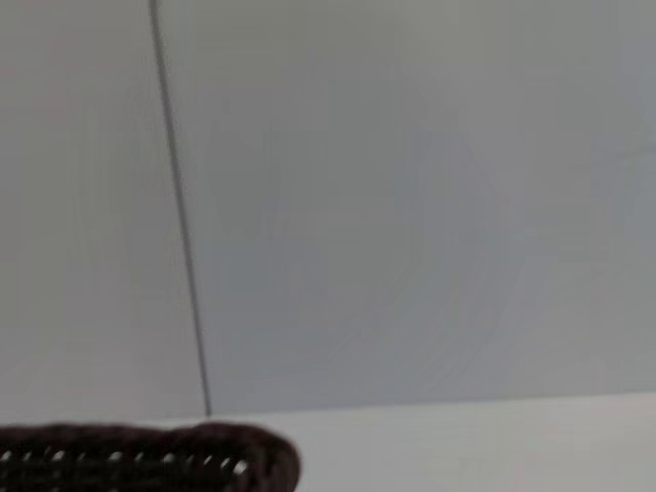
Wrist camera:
Q: What's the spatial distance between point (84, 341) and point (418, 39)? Give it in centimeters.
A: ~34.0 cm
Q: What's the camera depth reading for point (418, 39)? Give it in centimeters.
A: ~42.2 cm
Q: From this vantage point, how far off is point (537, 94)? Give it in centimeters.
A: ~42.2 cm
Q: Where along the depth axis is point (9, 414), counting from the camera? Give it in centimeters.
A: ~50.8 cm
Q: What distance is point (554, 231) from the camera at? Give it in centimeters.
A: ~44.6 cm
Q: What's the camera depth reading for point (72, 151)? Give it in centimeters.
A: ~45.9 cm
Q: Depth of point (532, 273) from the viewer? Give it in centimeters.
A: ~45.4 cm
